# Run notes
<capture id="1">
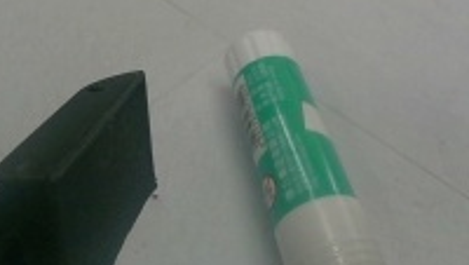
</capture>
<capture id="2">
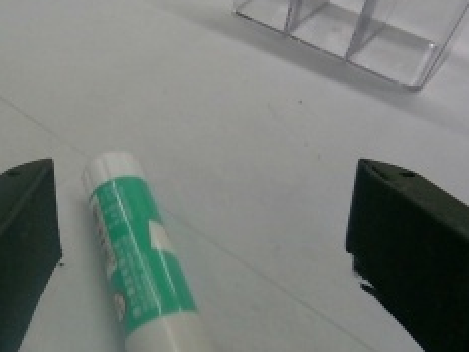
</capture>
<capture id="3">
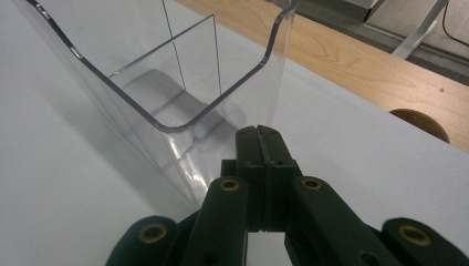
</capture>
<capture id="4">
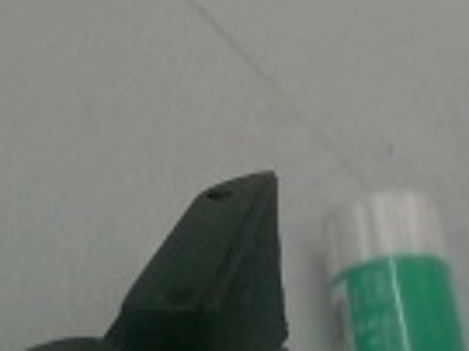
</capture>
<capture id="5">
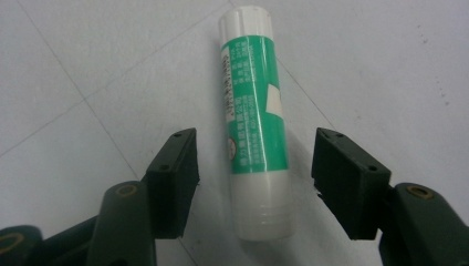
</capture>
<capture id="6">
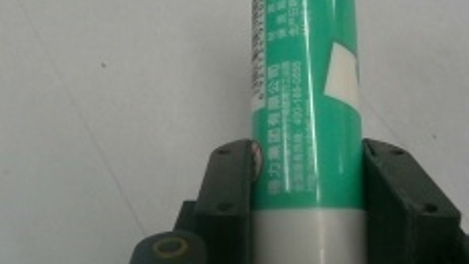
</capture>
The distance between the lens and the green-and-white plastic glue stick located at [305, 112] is 8.9 cm.
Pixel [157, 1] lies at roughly 19.7 cm from the camera.
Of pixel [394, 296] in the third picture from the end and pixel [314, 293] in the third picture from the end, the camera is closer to pixel [394, 296] in the third picture from the end.
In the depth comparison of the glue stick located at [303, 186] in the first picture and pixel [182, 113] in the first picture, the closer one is the glue stick located at [303, 186] in the first picture.
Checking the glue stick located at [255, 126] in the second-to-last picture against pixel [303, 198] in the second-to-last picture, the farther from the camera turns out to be pixel [303, 198] in the second-to-last picture.
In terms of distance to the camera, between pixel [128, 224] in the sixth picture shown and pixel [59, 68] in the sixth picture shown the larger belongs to pixel [59, 68] in the sixth picture shown.
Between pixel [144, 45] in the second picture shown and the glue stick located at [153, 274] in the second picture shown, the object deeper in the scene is pixel [144, 45] in the second picture shown.
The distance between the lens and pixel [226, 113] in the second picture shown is 23.1 cm.
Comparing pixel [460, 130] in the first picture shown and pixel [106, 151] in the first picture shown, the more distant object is pixel [460, 130] in the first picture shown.
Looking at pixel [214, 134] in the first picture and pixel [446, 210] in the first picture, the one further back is pixel [214, 134] in the first picture.
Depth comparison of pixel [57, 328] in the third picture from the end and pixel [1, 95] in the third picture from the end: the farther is pixel [1, 95] in the third picture from the end.
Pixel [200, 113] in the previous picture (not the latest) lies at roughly 12.4 cm from the camera.
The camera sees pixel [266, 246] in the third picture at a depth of 12.8 cm.
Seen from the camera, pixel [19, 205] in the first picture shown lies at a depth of 6.8 cm.
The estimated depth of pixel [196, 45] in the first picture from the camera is 21.7 cm.
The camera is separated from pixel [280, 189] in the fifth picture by 9.5 cm.
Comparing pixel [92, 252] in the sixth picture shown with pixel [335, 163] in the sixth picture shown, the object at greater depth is pixel [92, 252] in the sixth picture shown.
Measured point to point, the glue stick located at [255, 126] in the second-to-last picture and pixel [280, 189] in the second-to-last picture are 2.7 cm apart.
